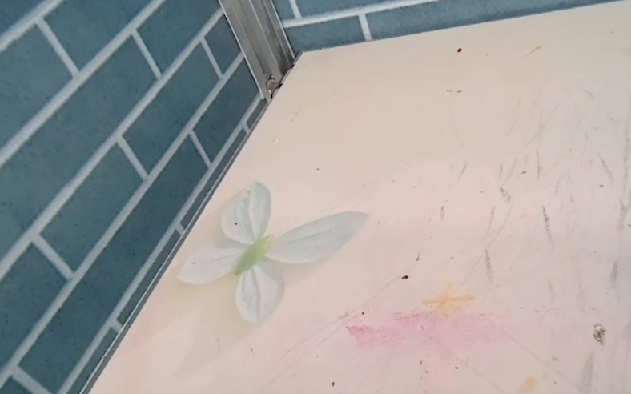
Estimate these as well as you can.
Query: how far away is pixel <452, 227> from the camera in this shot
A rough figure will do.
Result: 11 inches
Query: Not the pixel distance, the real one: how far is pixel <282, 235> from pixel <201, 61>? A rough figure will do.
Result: 9 inches
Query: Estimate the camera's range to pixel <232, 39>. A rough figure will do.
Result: 21 inches
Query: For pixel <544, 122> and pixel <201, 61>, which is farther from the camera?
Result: pixel <201, 61>
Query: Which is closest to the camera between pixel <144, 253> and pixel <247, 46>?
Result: pixel <144, 253>
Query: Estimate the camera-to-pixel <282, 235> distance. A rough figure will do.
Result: 13 inches
